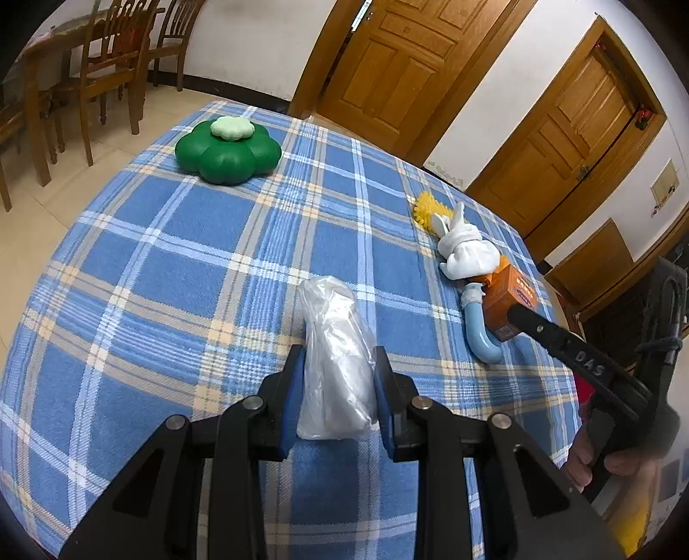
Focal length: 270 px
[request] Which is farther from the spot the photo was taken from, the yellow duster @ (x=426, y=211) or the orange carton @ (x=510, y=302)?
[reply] The yellow duster.
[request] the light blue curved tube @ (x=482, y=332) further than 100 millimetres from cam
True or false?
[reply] True.
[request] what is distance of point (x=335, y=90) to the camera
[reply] Around 158.2 centimetres.
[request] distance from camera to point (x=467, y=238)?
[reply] Around 22.2 centimetres.
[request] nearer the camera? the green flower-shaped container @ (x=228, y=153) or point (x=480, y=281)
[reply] The green flower-shaped container @ (x=228, y=153).
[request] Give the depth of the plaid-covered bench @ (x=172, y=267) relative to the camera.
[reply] Around 13.6 centimetres.
